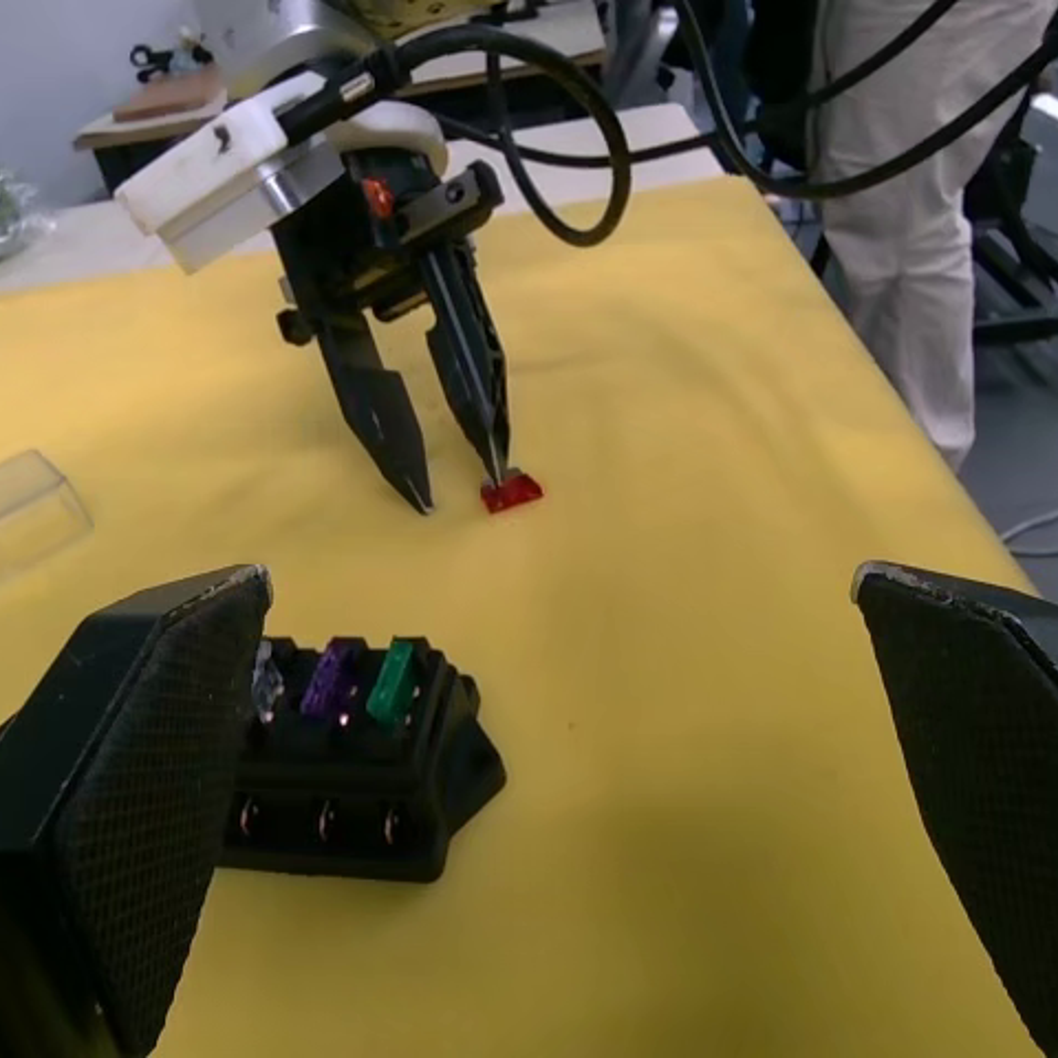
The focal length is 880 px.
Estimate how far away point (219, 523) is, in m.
0.302
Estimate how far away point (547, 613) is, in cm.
23.5
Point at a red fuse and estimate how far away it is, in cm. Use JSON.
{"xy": [519, 486], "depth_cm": 27.9}
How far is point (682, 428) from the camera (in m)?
0.294
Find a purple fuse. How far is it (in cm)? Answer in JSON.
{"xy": [329, 693], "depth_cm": 18.3}
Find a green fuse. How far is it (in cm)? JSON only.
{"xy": [391, 695], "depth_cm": 17.8}
